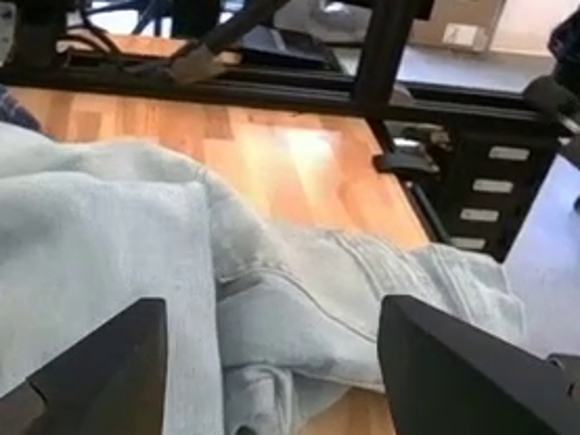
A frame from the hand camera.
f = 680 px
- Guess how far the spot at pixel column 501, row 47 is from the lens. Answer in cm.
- 373.9 centimeters.
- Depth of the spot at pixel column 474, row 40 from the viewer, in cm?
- 366.4 centimeters.
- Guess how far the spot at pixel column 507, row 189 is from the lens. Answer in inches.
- 33.3 inches.
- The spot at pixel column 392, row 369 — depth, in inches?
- 4.0 inches.
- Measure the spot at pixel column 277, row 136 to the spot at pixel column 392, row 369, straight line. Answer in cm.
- 60.4 centimeters.
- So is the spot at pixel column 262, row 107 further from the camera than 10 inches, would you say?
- Yep.
